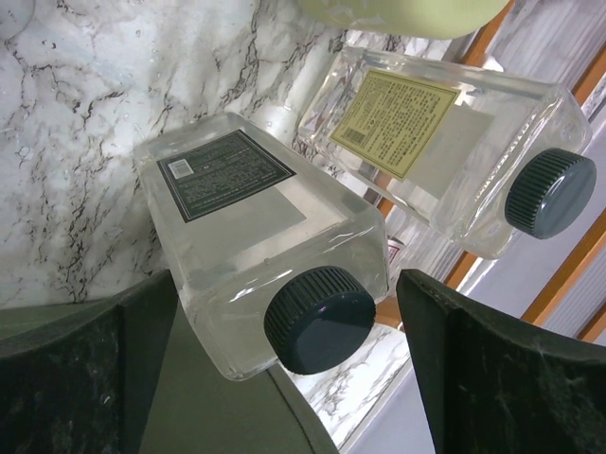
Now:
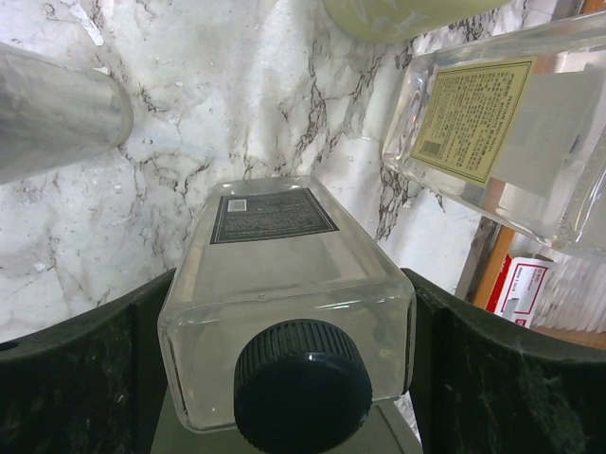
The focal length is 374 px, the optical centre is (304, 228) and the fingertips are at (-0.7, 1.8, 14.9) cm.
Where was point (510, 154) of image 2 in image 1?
[422, 160]
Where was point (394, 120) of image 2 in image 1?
[315, 99]
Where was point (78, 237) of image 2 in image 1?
out of view
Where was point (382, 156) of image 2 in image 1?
[297, 129]
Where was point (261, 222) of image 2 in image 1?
[218, 183]
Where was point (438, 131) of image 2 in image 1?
[363, 123]
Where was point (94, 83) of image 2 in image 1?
out of view
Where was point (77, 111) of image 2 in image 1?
out of view
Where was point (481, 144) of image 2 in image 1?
[403, 146]
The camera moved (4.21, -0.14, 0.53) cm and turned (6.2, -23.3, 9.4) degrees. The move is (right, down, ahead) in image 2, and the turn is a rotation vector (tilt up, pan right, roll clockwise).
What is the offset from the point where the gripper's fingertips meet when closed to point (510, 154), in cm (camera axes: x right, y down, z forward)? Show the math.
Same point in image 1: (422, 160)
Lens distortion: small
Without the rotation = (422, 160) rotated by (-6.2, 23.3, -9.4) degrees = (607, 153)
Shift in x = 607 - 510 = 97 px
Pixels from centre = 607 - 304 = 303 px
Depth = (focal length · move right - pixels from centre · move ahead) / shift = (374 · 4.21 - 303 · 0.53) / 97 = (1574.54 - 160.59) / 97 = 1413.95 / 97 = 14.6 cm
Right of the camera = (x - centre x) · depth / focal length = (510 - 304) · 14.6 / 374 = 8.0 cm
Down from the camera = (y - centre y) · depth / focal length = (154 - 228) · 14.6 / 374 = -2.9 cm
Offset = (right, down, depth) - fingertips = (8.0, -2.9, 14.6) - (-0.7, 1.8, 14.9) = (8.7, -4.7, -0.3) cm
If I closed now, would that point be between the fingertips? no
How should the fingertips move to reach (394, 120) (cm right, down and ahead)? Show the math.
Same point in image 1: (315, 99)
Lens distortion: small
Without the rotation = (315, 99) rotated by (-6.2, 23.3, -9.4) degrees = (454, 121)
Shift in x = 454 - 394 = 60 px
Pixels from centre = 454 - 304 = 150 px
Depth = (focal length · move right - pixels from centre · move ahead) / shift = (374 · 4.21 - 150 · 0.53) / 60 = (1574.54 - 79.5) / 60 = 1495.04 / 60 = 24.9 cm
Right of the camera = (x - centre x) · depth / focal length = (394 - 304) · 24.9 / 374 = 6.0 cm
Down from the camera = (y - centre y) · depth / focal length = (120 - 228) · 24.9 / 374 = -7.2 cm
Offset = (right, down, depth) - fingertips = (6.0, -7.2, 24.9) - (-0.7, 1.8, 14.9) = (6.7, -9.0, 10.0) cm
If I closed now, would that point be between the fingertips? no
